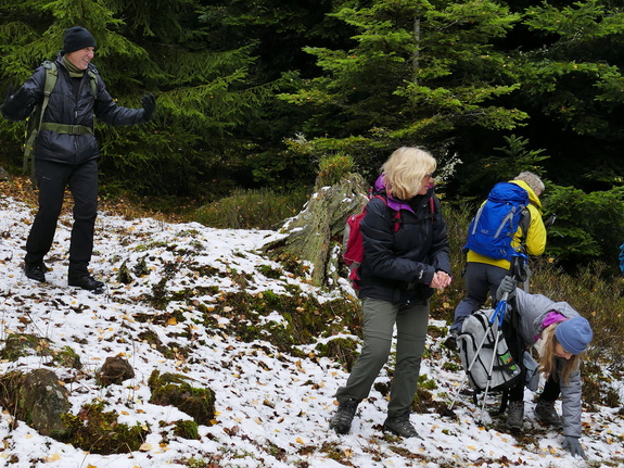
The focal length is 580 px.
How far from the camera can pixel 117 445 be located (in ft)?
11.2

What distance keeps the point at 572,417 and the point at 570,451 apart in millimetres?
286

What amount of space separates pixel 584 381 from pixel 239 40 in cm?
1079

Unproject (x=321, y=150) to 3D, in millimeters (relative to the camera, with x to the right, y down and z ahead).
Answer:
(158, -1367, 9449)

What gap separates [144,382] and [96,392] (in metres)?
0.38

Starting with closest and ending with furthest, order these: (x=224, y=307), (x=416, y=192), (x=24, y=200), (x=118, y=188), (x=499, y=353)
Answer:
1. (x=416, y=192)
2. (x=499, y=353)
3. (x=224, y=307)
4. (x=24, y=200)
5. (x=118, y=188)

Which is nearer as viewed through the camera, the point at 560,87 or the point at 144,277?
the point at 144,277

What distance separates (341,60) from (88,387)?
665cm

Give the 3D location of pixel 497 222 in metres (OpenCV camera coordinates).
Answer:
(1.73, -0.11, 5.40)

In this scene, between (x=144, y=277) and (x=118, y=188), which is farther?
(x=118, y=188)

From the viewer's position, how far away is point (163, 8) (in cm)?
1160

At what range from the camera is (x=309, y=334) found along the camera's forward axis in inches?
235

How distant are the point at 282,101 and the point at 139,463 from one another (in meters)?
9.34

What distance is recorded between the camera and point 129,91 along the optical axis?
11.4 meters

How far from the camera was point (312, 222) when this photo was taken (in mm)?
7121

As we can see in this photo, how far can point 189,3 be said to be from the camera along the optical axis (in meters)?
13.6

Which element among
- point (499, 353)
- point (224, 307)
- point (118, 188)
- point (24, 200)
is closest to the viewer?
point (499, 353)

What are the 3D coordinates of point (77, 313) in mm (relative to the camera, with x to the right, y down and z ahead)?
(-2094, 707, 5142)

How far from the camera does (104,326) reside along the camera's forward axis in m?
4.95

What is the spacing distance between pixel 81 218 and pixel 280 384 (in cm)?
249

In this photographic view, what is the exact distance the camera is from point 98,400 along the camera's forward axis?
3.75 metres

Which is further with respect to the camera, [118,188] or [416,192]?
[118,188]

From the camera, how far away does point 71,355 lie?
415 centimetres
